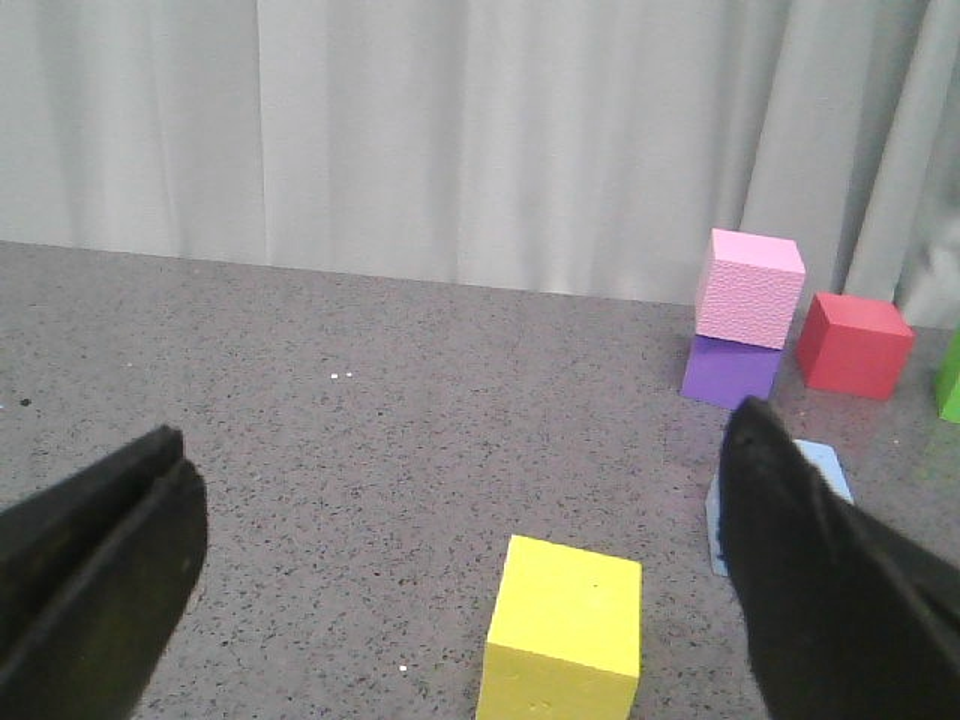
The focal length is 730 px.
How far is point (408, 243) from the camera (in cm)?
70.2
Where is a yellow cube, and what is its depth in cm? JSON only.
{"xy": [563, 630], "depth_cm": 29.6}
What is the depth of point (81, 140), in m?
0.671
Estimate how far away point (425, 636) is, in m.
0.360
